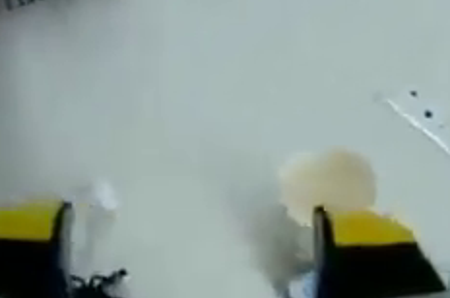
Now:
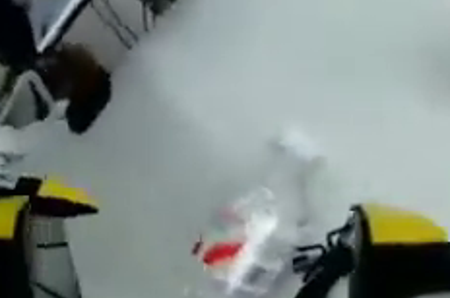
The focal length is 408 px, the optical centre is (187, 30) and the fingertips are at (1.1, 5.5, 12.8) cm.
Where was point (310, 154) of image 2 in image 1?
[107, 207]
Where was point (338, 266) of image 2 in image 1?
out of view
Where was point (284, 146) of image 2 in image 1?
[91, 184]
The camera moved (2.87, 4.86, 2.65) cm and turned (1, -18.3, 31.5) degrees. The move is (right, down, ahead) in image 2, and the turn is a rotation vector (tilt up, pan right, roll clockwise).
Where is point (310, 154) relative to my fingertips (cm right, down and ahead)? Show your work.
Same point in image 1: (107, 207)
Lens distortion: too large to triangulate
Depth ≈ 26.2 cm
Right of the camera ≈ 8.4 cm
Down from the camera ≈ 8.6 cm
From the fingertips = (right, down, depth) - fingertips = (8.4, 8.6, 26.2) - (1.1, 5.5, 12.8) = (7.3, 3.1, 13.4) cm
If I closed now, would that point be between the fingertips? no
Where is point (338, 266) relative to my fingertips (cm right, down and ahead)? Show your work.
Same point in image 1: out of view, so can't triangulate
Depth ≈ 20.4 cm
Right of the camera ≈ 9.1 cm
Down from the camera ≈ 14.3 cm
From the fingertips = (right, down, depth) - fingertips = (9.1, 14.3, 20.4) - (1.1, 5.5, 12.8) = (8.0, 8.8, 7.6) cm
If I closed now, would that point be between the fingertips? no
